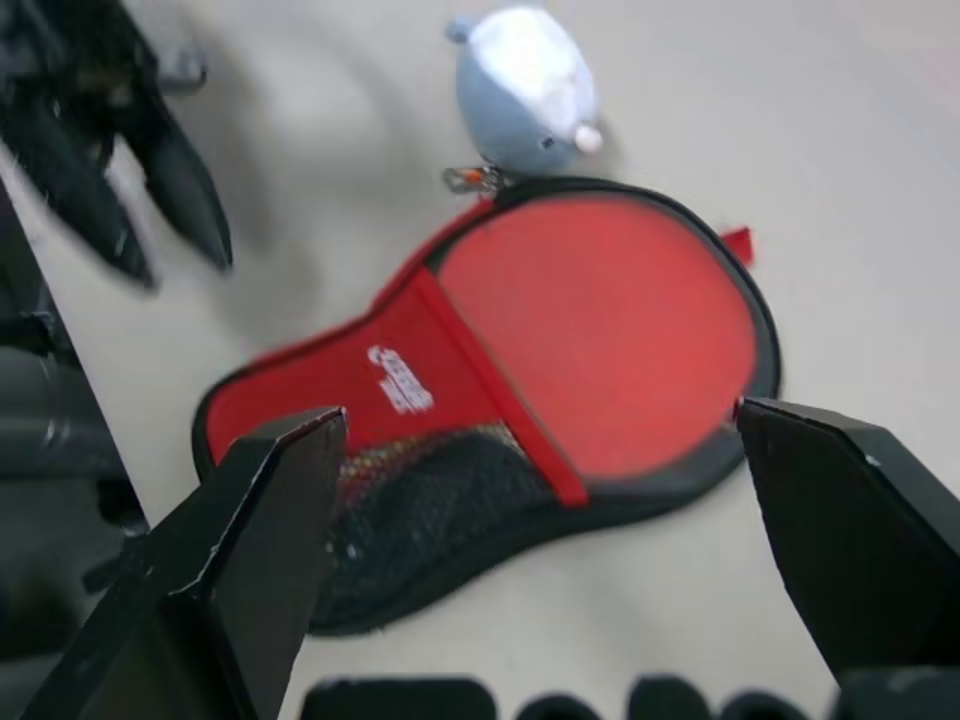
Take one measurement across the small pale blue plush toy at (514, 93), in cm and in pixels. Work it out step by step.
Actual size ≈ 7.1 cm
Endpoints: (459, 104), (591, 78)
Apparent size = √((591 - 459)² + (104 - 78)²) = 135 px
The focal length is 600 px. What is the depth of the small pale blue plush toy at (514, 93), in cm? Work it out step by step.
Distance = focal length × actual size / apparent size = 600 × 7.1 / 135 = 31.6 cm
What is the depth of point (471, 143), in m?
0.335
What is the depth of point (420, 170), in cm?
32.2
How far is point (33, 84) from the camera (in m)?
0.202
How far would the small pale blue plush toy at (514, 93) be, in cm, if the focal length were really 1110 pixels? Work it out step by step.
Distance = focal length × actual size / apparent size = 1110 × 7.1 / 135 = 58.4 cm
